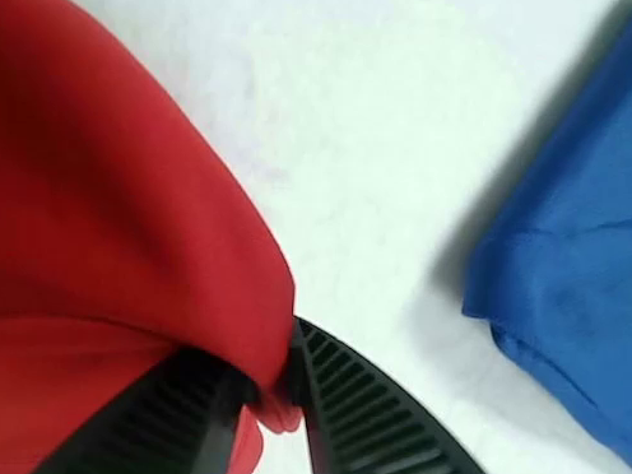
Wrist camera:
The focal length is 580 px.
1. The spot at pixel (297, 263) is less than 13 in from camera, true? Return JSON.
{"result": true}
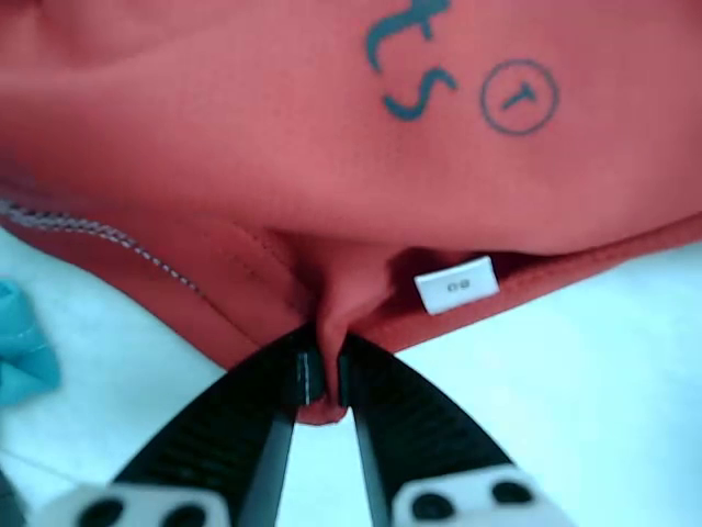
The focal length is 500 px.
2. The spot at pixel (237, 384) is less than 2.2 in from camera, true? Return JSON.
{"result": false}
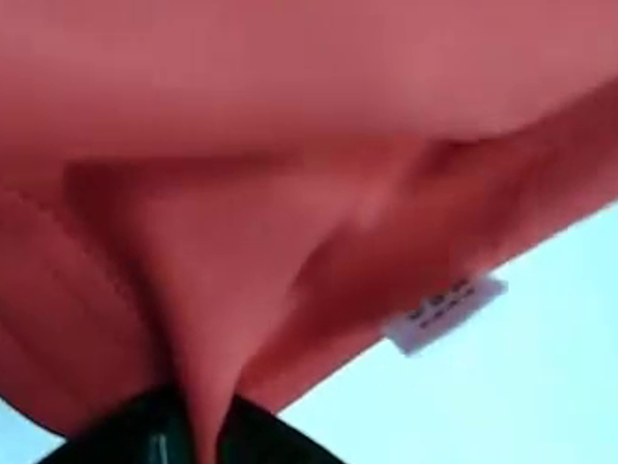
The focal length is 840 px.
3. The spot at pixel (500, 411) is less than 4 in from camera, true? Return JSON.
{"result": false}
